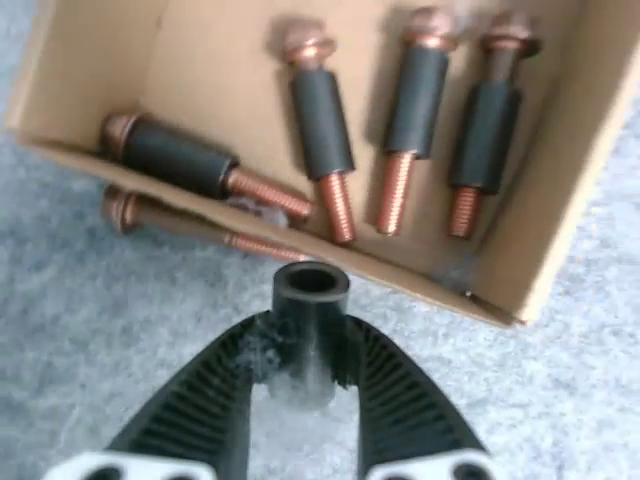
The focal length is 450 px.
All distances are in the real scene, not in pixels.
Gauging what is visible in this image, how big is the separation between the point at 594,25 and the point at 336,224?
0.346 ft

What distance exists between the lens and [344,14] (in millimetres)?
164

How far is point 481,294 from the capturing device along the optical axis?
148 mm

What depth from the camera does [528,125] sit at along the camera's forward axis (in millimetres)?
162

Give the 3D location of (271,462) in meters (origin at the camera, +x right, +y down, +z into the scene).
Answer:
(-0.023, 0.085, 0.173)

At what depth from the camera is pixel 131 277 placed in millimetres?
173

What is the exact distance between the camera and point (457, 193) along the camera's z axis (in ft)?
0.52

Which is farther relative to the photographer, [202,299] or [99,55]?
[202,299]

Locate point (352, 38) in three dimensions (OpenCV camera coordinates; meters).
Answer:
(0.008, -0.073, 0.164)

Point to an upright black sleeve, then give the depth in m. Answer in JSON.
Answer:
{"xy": [312, 300], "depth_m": 0.096}

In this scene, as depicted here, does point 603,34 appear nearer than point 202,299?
Yes

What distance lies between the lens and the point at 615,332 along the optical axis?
0.543 feet

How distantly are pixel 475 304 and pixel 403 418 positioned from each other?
0.07 metres

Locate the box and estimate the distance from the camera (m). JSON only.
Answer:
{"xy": [200, 59], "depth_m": 0.167}

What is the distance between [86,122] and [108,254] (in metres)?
0.05

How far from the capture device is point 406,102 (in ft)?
0.49

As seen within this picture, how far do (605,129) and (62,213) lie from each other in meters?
0.18

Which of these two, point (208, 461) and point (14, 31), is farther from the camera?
point (14, 31)

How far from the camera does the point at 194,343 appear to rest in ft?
0.57
